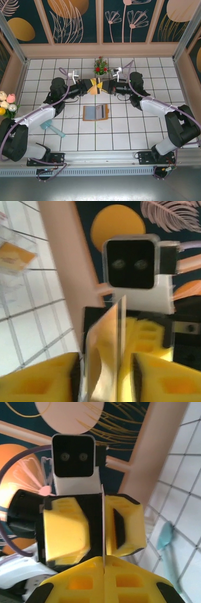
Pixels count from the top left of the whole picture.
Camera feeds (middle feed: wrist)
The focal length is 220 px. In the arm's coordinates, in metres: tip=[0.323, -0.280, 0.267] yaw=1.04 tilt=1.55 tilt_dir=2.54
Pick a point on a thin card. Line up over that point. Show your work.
Thin card: pixel (103, 359)
Going straight down, the gripper lands at: (106, 362)
Offset right in the picture ≈ -0.011 m
Offset up in the picture ≈ -0.007 m
Picture right, in the arm's axes = (cos(yaw), sin(yaw)) = (cos(1.04), sin(1.04)) = (0.506, 0.862)
Picture up, in the arm's axes = (-sin(yaw), cos(yaw)) = (-0.862, 0.506)
Move = offset right × picture right + offset up × picture up = -0.011 × (0.506, 0.862) + (-0.007) × (-0.862, 0.506) = (0.000, -0.013) m
Target = tip + move = (0.323, -0.280) + (0.000, -0.013) = (0.323, -0.293) m
Distance to move = √(0.000² + (-0.013)²) = 0.013 m
Lined up already (within 0.02 m)? 0.013 < 0.02, so yes
